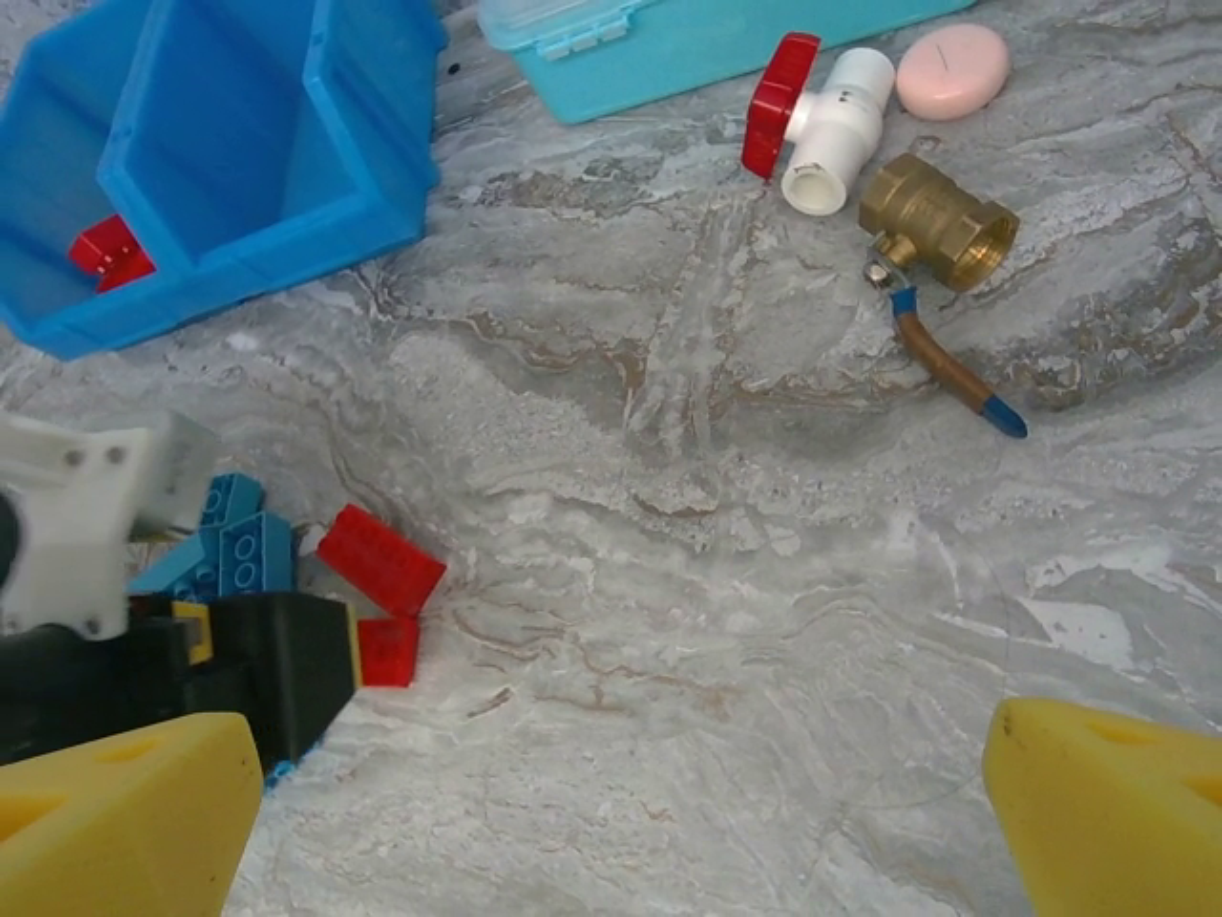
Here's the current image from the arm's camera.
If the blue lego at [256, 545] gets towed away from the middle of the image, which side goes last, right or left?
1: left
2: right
2
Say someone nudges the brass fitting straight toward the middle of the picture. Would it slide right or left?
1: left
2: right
1
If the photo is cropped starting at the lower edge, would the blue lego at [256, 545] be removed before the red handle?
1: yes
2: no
1
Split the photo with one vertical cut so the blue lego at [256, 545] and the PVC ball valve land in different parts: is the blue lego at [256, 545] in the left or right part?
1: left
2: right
1
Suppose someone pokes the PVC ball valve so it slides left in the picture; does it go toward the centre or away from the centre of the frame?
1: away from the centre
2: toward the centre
2
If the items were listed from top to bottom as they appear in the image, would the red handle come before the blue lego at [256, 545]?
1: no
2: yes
2
